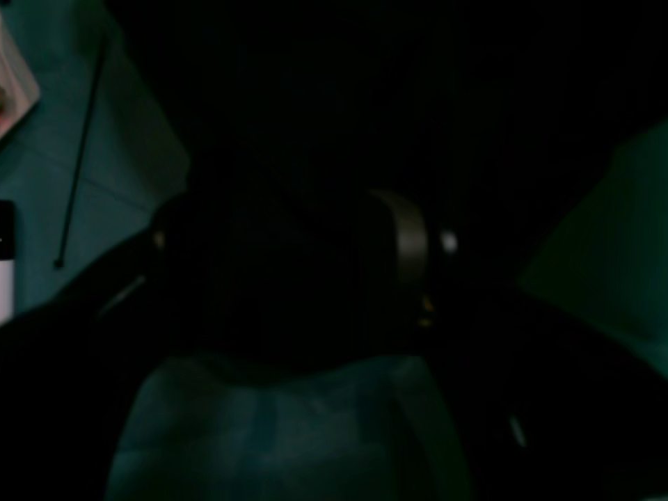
The point at (641,318) and the point at (274,452) differ in depth, and the closer of them is the point at (641,318).
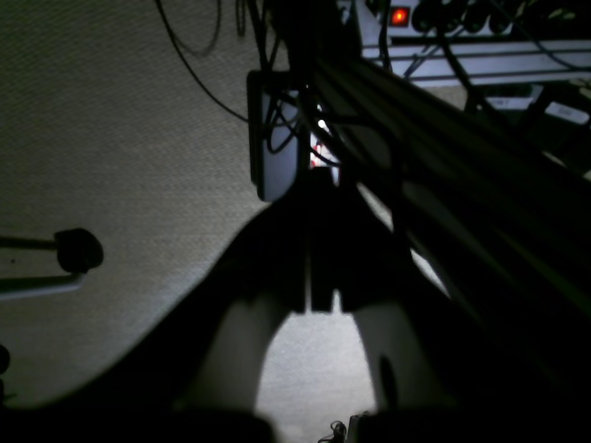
The point at (165,33) and the point at (309,397) differ in depth, and the closer of them is the point at (165,33).
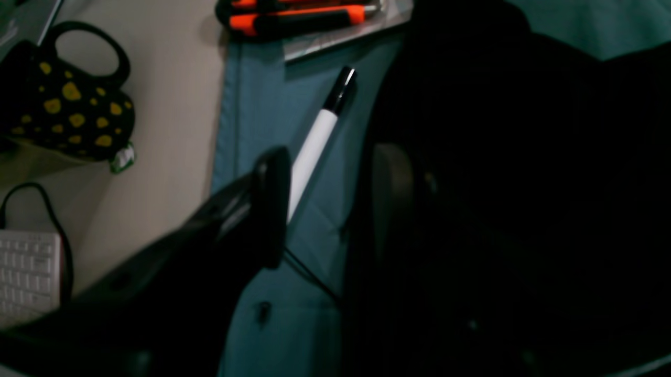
The point at (227,74) and the point at (262,362) differ in depth, and the closer of them is the point at (262,362).
